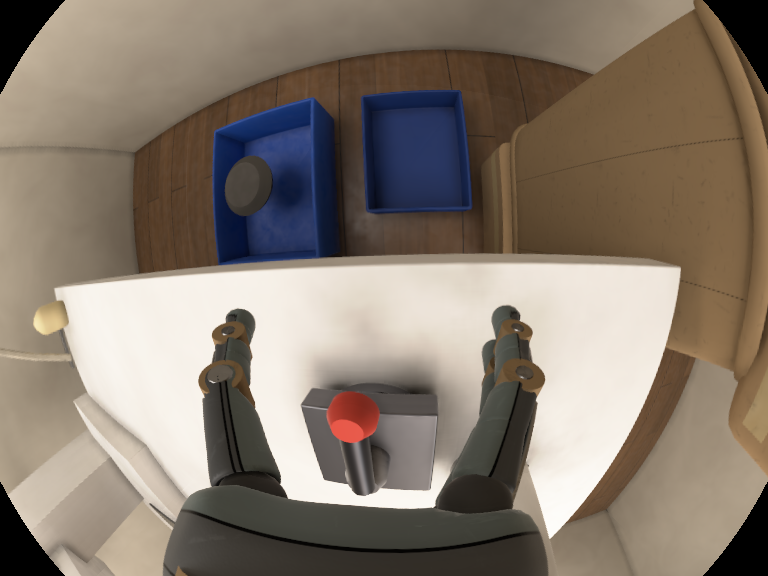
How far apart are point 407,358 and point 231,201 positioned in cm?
79.3

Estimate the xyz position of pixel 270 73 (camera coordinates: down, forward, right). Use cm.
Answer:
(-90.3, 75.2, -47.8)

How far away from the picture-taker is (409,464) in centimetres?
15.4

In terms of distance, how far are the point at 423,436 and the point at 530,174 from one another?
56.6 cm

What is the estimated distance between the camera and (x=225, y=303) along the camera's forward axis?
0.606 feet

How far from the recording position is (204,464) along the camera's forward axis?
27.4 cm

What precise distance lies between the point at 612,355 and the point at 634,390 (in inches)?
2.73

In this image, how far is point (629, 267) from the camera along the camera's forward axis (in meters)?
0.132

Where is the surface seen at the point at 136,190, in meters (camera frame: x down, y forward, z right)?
(-0.620, 1.023, -1.573)

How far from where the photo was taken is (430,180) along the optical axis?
819 millimetres

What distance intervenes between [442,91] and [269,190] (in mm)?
620

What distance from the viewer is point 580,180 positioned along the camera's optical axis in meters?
0.303

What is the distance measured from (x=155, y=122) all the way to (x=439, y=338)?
1.654 m

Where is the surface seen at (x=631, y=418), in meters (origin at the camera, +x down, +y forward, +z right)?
(0.138, 0.158, 0.261)

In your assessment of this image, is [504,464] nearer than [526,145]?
Yes

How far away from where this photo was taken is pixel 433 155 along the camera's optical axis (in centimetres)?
79.6

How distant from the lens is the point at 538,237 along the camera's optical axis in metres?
0.480

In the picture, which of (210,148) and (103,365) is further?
(210,148)

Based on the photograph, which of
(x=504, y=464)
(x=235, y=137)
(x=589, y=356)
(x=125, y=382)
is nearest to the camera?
(x=504, y=464)

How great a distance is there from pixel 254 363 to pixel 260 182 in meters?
0.662

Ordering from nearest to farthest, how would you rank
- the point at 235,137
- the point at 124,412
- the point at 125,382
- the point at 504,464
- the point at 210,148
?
the point at 504,464 < the point at 125,382 < the point at 124,412 < the point at 235,137 < the point at 210,148

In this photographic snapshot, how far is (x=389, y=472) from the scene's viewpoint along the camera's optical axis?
159 mm

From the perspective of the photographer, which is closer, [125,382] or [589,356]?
[589,356]
